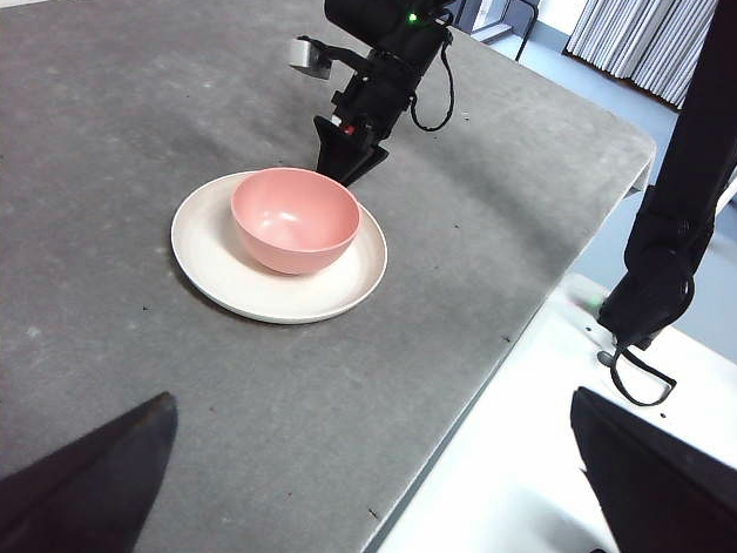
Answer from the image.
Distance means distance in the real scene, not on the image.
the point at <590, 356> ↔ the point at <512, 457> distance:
156 mm
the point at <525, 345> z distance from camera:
520 mm
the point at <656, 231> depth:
476 mm
